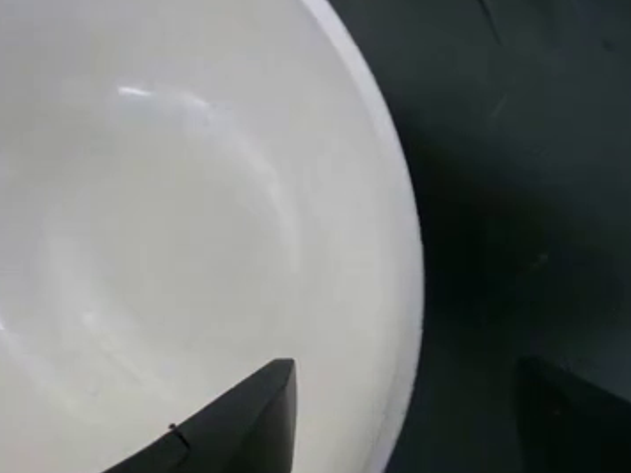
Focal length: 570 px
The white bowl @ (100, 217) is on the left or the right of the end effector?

Left!

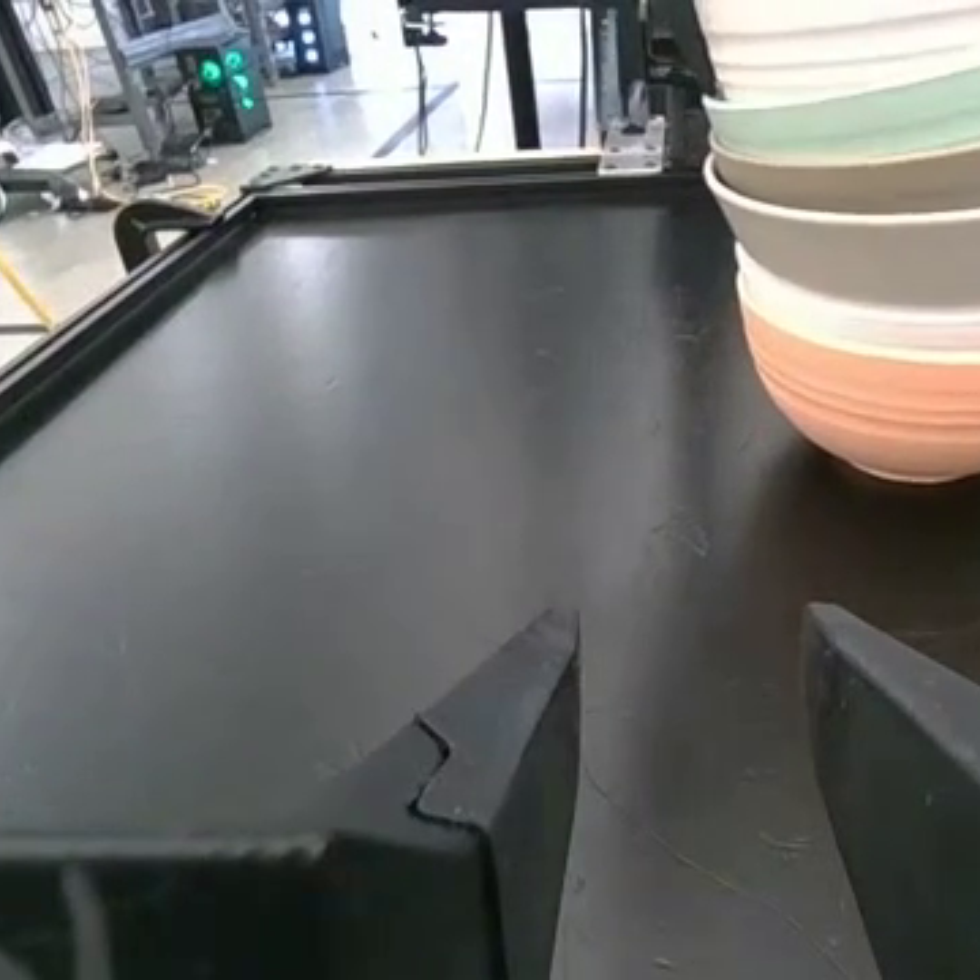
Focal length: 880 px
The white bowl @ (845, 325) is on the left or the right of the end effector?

Right!

